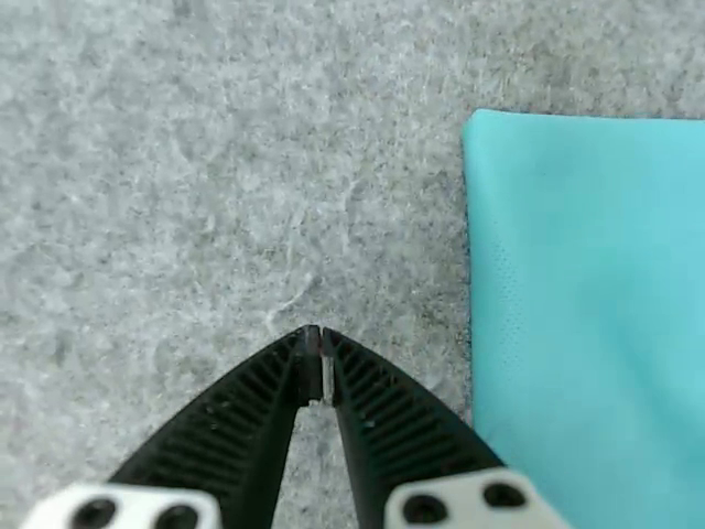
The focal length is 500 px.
Depth reading at the teal shirt at pixel [583, 308]? [centimetres] Round it. Answer in JSON.
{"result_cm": 15}
Find the distance between the point at [409, 450] and the camera. [centimetres] Round it. Answer in JSON.
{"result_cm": 9}
Let me know the depth of the point at [232, 388]. [centimetres] Round it. Answer in JSON.
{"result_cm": 10}
Say the depth of the point at [681, 45]. [centimetres] Round it. Answer in JSON.
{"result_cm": 16}
what is the distance from camera to the point at [111, 348] minus the distance to the point at [543, 509]
[centimetres] Round it. Answer in JSON.
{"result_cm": 6}
distance from camera to the point at [412, 170]? [centimetres] Round it. Answer in JSON.
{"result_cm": 14}
What depth does the camera see the point at [201, 219] at? [centimetres] Round it. Answer in JSON.
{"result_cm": 14}
